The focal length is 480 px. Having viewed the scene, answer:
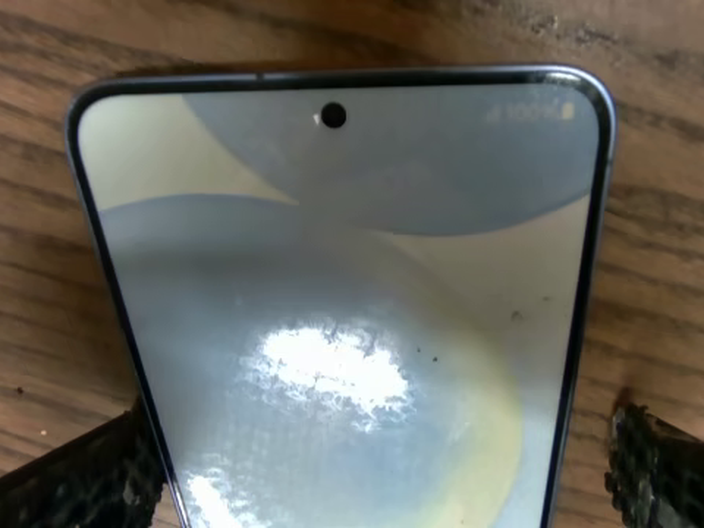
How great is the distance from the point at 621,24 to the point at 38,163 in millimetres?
91

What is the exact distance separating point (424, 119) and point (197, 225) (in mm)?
38

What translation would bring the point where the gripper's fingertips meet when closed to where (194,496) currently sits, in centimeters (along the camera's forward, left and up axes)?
(0.4, 3.9, -1.3)

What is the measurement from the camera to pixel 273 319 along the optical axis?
80 millimetres

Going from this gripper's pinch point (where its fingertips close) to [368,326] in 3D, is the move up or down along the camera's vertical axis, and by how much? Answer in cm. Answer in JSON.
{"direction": "up", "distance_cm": 2.4}

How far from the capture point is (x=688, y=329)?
8.3 cm

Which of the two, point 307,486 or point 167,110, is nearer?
point 167,110

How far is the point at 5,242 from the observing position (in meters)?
0.086

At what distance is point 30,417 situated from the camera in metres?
0.102

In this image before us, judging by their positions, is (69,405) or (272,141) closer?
(272,141)

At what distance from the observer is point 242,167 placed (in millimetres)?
71

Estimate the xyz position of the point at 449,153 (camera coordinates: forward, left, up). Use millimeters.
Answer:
(67, -14, 16)

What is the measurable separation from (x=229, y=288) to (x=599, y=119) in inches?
2.40

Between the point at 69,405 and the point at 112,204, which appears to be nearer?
the point at 112,204

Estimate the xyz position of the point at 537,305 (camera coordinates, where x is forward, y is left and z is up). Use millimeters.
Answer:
(76, -30, -7)

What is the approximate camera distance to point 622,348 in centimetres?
8.5

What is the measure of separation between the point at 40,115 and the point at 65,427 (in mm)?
63

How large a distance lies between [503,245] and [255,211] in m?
0.038

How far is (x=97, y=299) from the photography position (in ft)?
0.293

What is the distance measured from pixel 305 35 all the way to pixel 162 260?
0.041 m

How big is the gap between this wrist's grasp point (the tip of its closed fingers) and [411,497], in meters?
0.013

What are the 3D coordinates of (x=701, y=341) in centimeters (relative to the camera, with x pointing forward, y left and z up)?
(8.4, -6.6, -1.5)

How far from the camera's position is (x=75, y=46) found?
0.072 m

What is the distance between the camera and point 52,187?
81 millimetres

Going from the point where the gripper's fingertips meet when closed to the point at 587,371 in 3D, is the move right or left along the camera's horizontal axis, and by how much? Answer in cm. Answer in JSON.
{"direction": "right", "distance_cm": 3.8}
